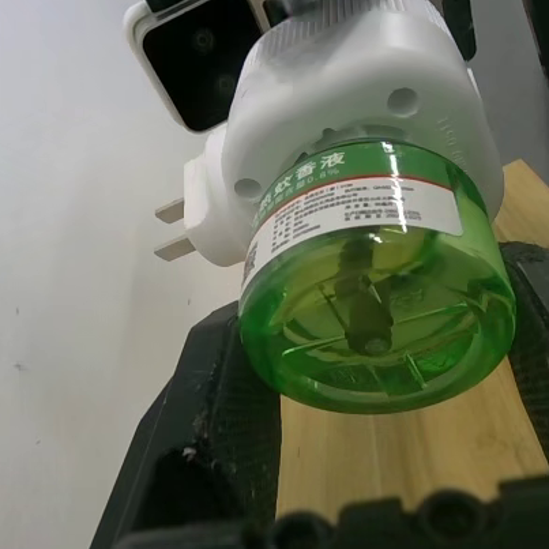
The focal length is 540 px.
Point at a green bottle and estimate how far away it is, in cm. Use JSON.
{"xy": [378, 301], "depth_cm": 7.7}
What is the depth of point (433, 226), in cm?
7.3
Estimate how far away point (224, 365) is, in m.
0.077
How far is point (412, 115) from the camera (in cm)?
9.3
